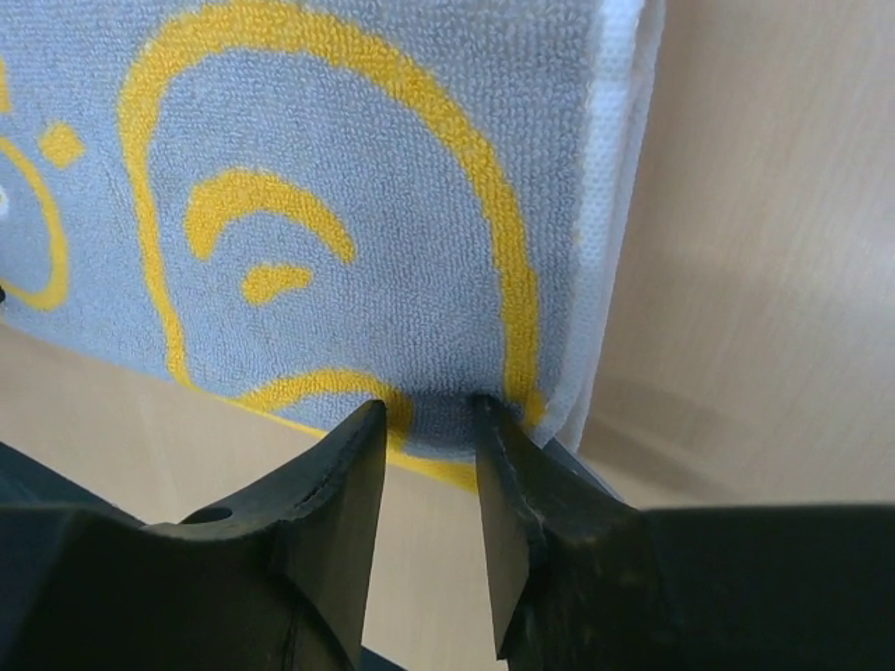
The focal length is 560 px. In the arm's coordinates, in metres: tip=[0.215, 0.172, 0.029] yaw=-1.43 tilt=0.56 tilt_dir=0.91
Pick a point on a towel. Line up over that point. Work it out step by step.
Towel: at (297, 210)
Going straight down, the gripper lands at: (430, 410)
Error right in the image ≈ -0.033 m
Error up in the image ≈ 0.053 m
Image right, in the arm's axes = (cos(yaw), sin(yaw)) = (cos(-1.43), sin(-1.43)) = (0.140, -0.990)
Image up, in the arm's axes = (-sin(yaw), cos(yaw)) = (0.990, 0.140)
Move = error right × image right + error up × image up = -0.033 × (0.140, -0.990) + 0.053 × (0.990, 0.140) = (0.048, 0.040) m
New position = tip + move = (0.215, 0.172) + (0.048, 0.040) = (0.263, 0.212) m
Length of the move = √(0.048² + 0.040²) = 0.062 m
Lined up before moving (within 0.02 m)? 0.062 ≥ 0.02, so no
